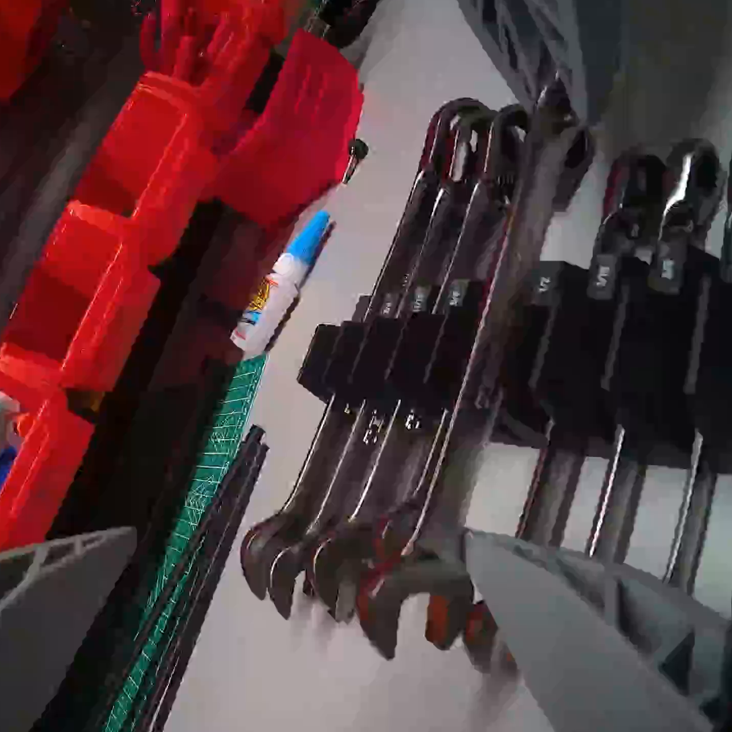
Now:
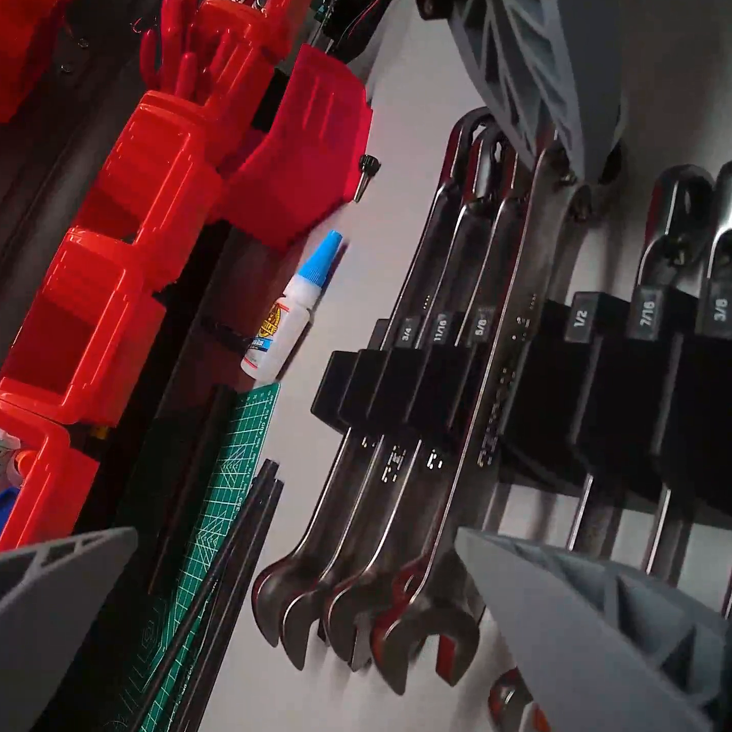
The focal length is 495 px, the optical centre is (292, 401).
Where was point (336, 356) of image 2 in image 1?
[321, 329]
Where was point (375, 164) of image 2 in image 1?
[363, 148]
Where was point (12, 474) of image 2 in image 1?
[11, 436]
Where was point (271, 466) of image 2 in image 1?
[257, 431]
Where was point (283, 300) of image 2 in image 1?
[272, 276]
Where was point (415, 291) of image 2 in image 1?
[395, 269]
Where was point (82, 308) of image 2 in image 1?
[80, 280]
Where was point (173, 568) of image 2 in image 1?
[162, 530]
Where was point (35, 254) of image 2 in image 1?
[34, 228]
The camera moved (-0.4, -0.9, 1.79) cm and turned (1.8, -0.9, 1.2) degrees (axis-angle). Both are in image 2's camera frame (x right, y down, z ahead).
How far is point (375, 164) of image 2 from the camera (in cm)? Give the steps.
Match in image 1: (363, 148)
Lens distortion: too large to triangulate
Depth ≈ 33.2 cm
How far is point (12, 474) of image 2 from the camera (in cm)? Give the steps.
Match in image 1: (11, 436)
Lens distortion: too large to triangulate
Depth ≈ 29.2 cm
